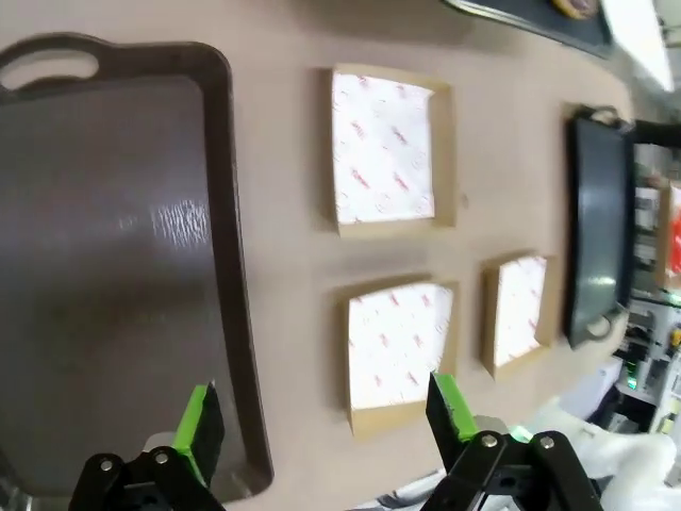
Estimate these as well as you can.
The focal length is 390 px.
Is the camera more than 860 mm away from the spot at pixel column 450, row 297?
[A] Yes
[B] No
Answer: B
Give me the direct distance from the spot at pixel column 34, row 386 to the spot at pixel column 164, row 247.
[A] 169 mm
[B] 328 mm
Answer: A
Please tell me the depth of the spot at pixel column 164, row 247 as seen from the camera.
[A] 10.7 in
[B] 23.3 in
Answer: A
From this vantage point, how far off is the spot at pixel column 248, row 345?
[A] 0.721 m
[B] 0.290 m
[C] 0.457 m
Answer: B
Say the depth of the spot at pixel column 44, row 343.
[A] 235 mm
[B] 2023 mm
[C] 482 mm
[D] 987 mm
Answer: A
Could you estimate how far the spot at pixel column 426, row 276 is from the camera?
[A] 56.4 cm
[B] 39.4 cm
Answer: B
